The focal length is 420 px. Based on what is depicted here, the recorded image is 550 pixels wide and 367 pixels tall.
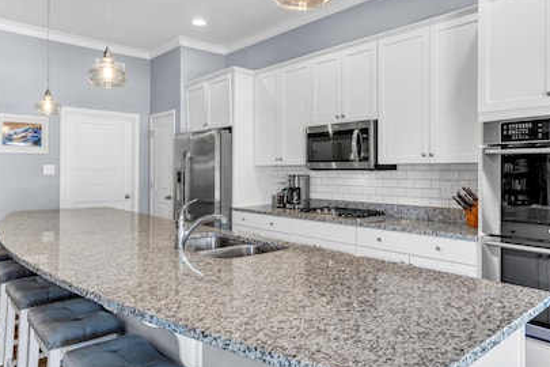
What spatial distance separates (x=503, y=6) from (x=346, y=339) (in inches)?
90.9

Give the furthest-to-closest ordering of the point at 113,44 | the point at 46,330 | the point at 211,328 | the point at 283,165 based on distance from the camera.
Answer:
the point at 113,44 > the point at 283,165 > the point at 46,330 > the point at 211,328

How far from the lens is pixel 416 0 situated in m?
3.41

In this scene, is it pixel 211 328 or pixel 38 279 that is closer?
pixel 211 328

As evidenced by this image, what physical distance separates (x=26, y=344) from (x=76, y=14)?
345 centimetres

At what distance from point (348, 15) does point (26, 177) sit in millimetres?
3860

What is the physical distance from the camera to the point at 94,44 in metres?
5.13

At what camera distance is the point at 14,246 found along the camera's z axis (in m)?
1.99

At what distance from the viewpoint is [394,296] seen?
1.20m

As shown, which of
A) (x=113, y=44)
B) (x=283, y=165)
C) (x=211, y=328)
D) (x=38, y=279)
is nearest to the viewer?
(x=211, y=328)

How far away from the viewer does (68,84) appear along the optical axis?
4964 mm

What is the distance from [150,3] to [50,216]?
2.21 m

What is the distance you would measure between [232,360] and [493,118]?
2003mm

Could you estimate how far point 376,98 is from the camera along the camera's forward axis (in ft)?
11.0

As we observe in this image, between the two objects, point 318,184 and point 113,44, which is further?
point 113,44

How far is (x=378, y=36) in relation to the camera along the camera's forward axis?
10.9 feet

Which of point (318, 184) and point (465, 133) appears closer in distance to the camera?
point (465, 133)

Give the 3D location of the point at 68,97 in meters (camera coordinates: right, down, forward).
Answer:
(-2.47, -1.03, 4.97)

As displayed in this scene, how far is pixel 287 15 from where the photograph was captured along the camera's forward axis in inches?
172

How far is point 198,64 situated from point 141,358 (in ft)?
14.1

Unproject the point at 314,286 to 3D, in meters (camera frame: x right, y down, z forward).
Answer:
(0.12, 0.31, 1.31)

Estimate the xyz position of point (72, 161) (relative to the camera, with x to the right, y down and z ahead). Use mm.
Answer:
(-2455, -273, 5064)

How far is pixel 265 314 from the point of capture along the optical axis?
1.05m
